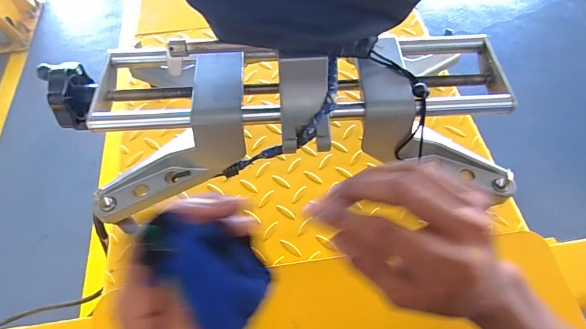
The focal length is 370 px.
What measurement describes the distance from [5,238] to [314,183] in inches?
83.55

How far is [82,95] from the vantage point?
0.384 metres

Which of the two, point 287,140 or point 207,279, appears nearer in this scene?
point 207,279

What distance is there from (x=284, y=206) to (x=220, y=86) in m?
0.163

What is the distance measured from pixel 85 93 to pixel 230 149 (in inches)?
6.47

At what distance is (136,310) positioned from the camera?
0.691 ft

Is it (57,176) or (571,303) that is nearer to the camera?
(571,303)

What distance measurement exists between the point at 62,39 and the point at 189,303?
2.751 metres

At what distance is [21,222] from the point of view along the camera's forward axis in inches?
74.59

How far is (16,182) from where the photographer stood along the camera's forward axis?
1924 millimetres

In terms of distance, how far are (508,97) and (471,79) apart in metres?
0.045

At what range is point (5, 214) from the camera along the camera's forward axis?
184.4 cm

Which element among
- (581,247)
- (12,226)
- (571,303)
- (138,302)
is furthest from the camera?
(12,226)

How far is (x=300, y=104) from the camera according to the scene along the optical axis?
35.7 cm

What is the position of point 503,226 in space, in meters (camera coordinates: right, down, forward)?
(0.252, 0.074, 0.437)

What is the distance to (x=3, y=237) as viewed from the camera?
179.7 cm

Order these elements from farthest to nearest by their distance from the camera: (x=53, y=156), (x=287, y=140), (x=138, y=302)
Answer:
(x=53, y=156) → (x=287, y=140) → (x=138, y=302)

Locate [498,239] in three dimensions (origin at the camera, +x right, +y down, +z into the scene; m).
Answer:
(0.254, 0.092, 0.451)

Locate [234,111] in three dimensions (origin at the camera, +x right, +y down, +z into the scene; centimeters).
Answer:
(-5.8, -5.2, 36.2)

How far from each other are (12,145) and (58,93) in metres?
2.005

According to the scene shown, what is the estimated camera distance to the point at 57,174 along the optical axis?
2.074 m

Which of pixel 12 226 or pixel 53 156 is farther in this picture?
pixel 53 156

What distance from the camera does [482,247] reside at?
0.215 metres
